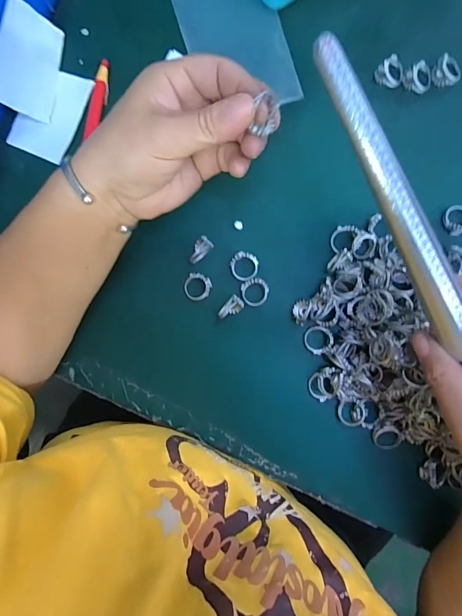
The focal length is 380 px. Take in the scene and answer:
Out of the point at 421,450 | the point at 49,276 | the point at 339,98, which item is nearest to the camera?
the point at 339,98

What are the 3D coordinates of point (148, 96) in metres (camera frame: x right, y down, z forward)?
(-0.045, -0.115, 0.205)

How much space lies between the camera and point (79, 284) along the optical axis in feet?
0.85

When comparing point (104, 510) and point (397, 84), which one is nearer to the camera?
point (104, 510)

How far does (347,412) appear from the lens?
0.30m

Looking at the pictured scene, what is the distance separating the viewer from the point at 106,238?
0.25 meters

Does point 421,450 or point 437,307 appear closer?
point 437,307

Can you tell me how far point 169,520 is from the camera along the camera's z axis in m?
0.19

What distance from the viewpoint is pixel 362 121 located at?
184 mm

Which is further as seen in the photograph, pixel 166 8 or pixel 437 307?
pixel 166 8

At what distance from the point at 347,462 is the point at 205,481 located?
13.0cm

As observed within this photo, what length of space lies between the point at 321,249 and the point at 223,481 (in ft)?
0.62

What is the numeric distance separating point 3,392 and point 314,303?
22.2 cm

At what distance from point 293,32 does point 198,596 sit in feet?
1.27

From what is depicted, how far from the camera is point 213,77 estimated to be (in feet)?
0.69

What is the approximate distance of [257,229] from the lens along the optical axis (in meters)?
0.31

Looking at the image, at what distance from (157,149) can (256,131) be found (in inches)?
2.16

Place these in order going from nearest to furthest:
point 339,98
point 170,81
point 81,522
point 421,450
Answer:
point 81,522 → point 339,98 → point 170,81 → point 421,450

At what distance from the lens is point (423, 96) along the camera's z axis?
309 mm

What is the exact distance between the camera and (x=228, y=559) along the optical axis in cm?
21.1

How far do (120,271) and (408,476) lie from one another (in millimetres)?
283

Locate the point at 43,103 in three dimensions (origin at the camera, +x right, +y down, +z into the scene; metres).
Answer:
(-0.151, -0.164, 0.304)

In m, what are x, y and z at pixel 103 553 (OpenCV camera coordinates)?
(-0.051, 0.099, 0.152)
